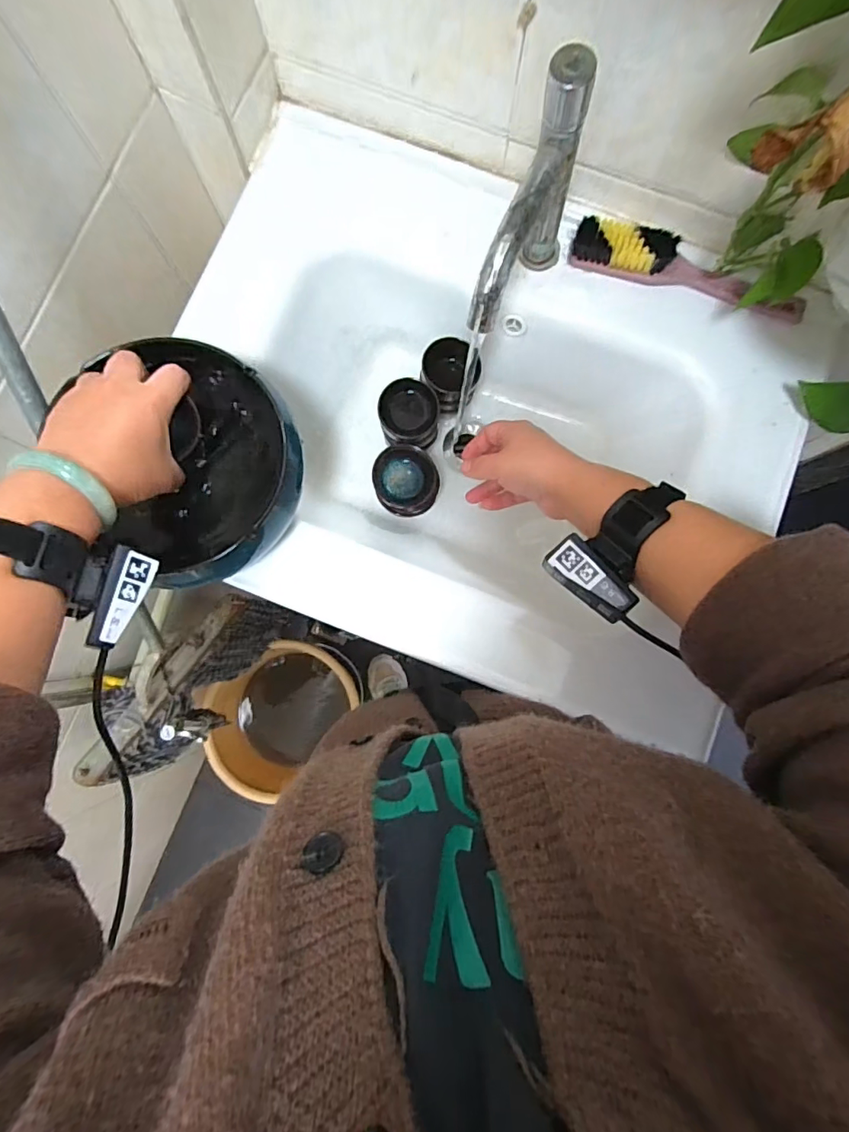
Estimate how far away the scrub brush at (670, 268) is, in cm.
47.7
